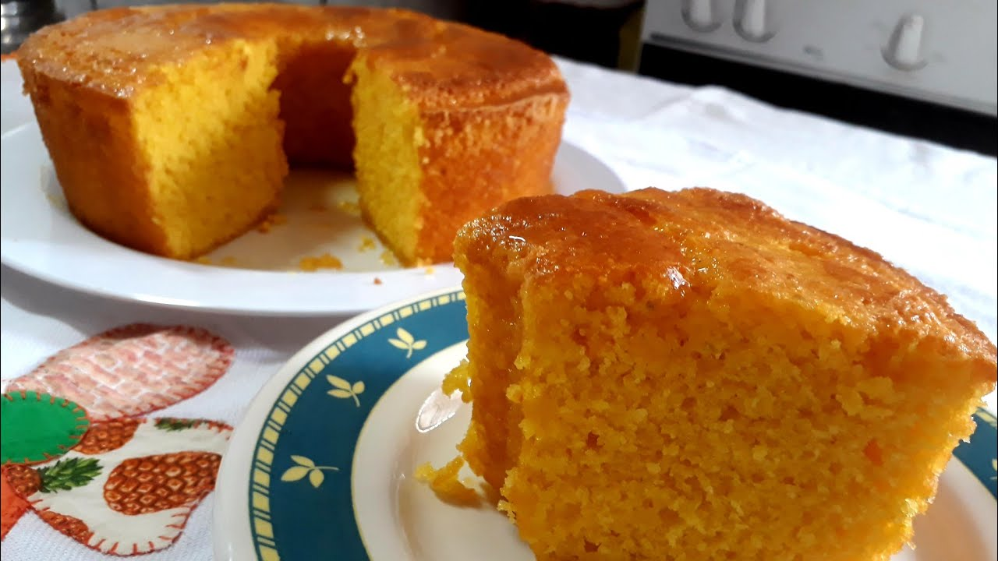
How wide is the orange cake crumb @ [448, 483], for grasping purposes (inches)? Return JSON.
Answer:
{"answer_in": 0.3}
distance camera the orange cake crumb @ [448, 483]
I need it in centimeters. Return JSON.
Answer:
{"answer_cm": 18.7}
